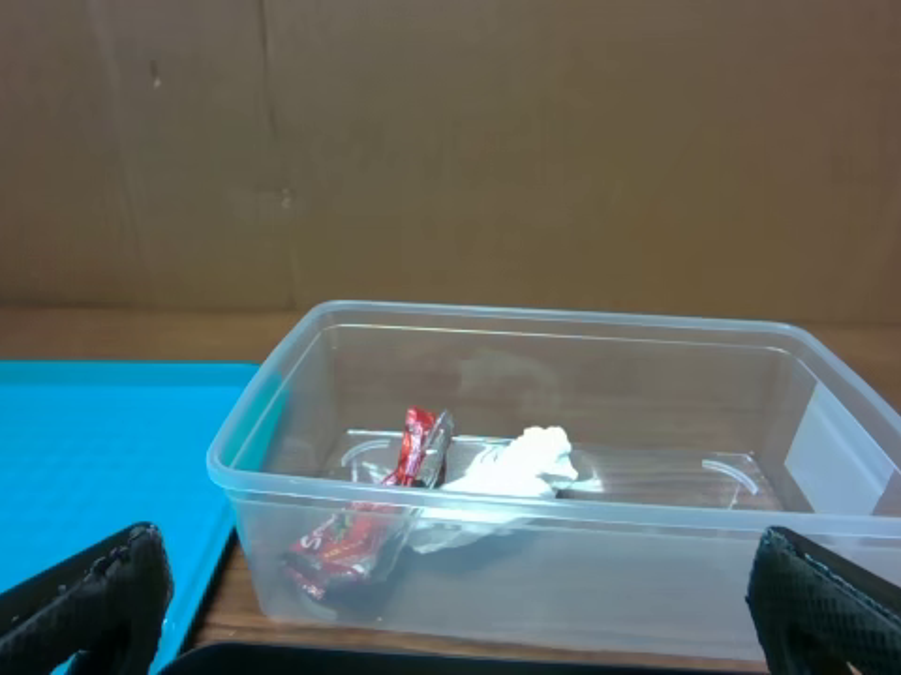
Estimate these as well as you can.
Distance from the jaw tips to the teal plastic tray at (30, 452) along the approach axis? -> around 27.0 cm
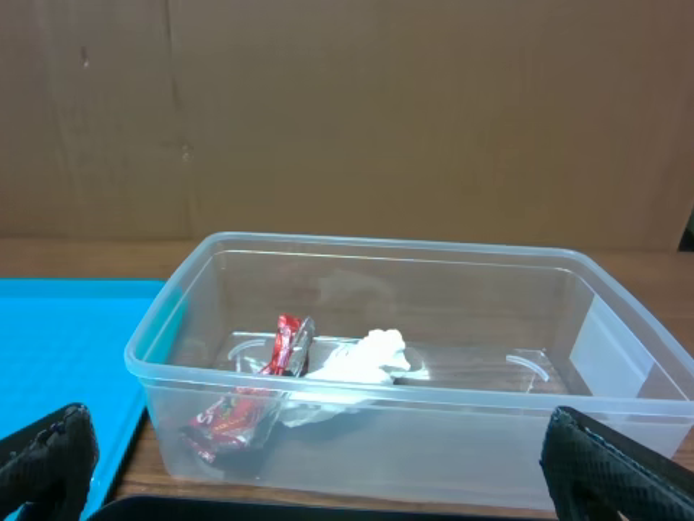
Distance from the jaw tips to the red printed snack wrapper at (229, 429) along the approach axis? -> around 13.4 cm
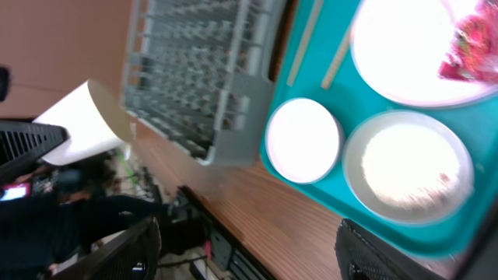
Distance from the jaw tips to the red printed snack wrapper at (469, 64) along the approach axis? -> around 19.8 cm
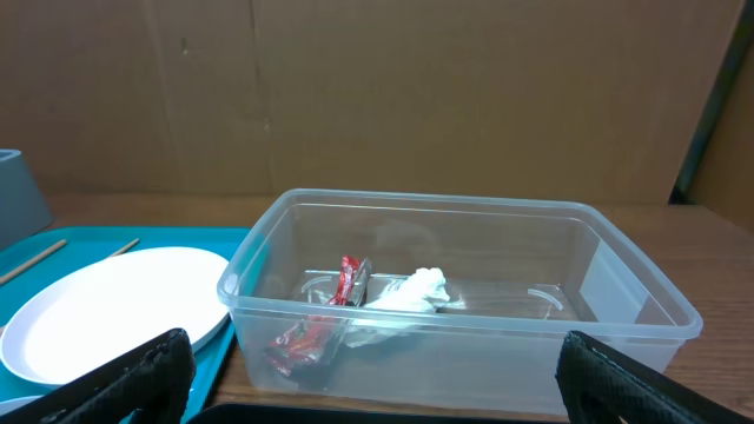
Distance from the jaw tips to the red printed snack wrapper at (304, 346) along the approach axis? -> around 13.4 cm
